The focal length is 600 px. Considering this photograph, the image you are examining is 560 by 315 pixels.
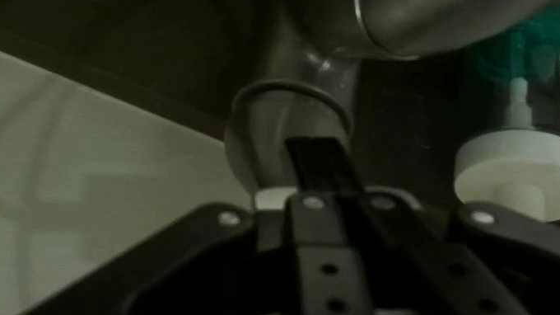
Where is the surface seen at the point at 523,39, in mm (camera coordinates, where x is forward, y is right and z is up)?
(347, 132, 66)

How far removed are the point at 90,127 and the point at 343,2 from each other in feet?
0.637

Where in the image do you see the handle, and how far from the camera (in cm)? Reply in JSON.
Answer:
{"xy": [273, 127], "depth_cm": 22.8}

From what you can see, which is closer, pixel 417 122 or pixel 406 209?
pixel 406 209

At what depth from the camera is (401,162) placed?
1.207 ft

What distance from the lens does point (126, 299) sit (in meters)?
0.096

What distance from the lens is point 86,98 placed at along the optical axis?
0.330m

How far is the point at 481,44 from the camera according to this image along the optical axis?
36.7 cm

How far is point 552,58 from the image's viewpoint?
1.080ft

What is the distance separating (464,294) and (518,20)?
0.207ft

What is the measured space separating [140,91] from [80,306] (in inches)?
10.05

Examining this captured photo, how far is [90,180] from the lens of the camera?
1.037ft

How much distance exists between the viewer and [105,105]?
333 millimetres

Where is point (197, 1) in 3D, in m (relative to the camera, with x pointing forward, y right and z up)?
(0.362, -0.051, 0.096)

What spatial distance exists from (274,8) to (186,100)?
100 millimetres

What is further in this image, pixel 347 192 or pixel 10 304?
pixel 10 304

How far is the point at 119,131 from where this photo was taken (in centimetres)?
33.1

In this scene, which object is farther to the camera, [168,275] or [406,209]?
[406,209]
